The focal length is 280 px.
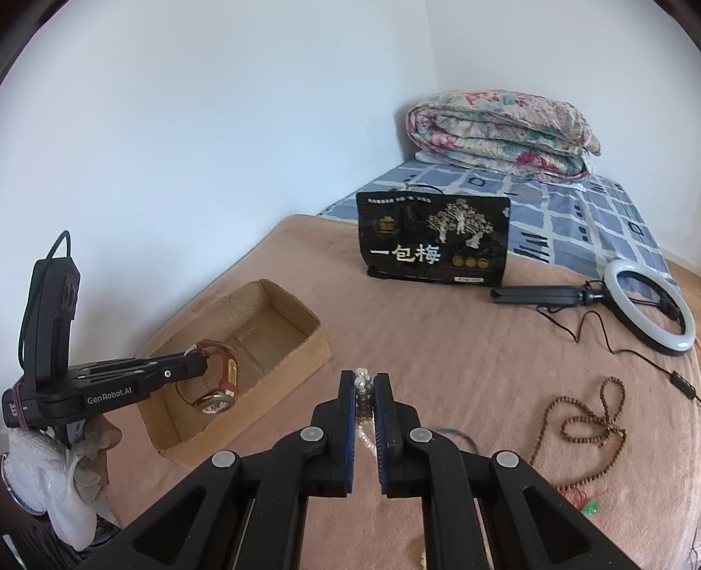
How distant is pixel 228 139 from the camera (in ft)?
1.669

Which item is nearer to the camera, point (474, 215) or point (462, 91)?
point (474, 215)

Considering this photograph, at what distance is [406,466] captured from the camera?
0.205 feet

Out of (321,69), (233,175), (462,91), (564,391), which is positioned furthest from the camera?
(462,91)

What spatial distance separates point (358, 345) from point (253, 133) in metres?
0.518

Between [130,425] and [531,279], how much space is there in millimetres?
709

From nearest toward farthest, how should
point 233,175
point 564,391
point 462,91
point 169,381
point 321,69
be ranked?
point 169,381 → point 564,391 → point 233,175 → point 321,69 → point 462,91

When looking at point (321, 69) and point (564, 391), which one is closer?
point (564, 391)

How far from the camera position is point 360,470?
244 millimetres

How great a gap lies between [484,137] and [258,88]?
78.5 cm

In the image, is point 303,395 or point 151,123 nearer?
point 303,395

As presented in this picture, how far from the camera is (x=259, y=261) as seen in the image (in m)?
0.597

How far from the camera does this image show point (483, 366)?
316mm

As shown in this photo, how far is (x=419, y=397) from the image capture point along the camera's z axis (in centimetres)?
30.1

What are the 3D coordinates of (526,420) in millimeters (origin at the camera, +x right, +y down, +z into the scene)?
(196, 149, 245)

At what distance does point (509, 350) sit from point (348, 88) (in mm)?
842

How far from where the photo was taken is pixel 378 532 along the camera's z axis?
188 millimetres

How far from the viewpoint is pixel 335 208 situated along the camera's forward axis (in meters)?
0.790

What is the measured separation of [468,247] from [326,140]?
1.814 feet

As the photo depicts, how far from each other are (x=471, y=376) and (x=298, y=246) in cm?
44.9

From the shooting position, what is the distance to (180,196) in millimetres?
465

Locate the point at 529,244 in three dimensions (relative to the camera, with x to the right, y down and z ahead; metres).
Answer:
(0.390, -0.096, 0.527)

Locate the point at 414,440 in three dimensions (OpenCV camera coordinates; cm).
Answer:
(1.7, 4.2, 6.8)
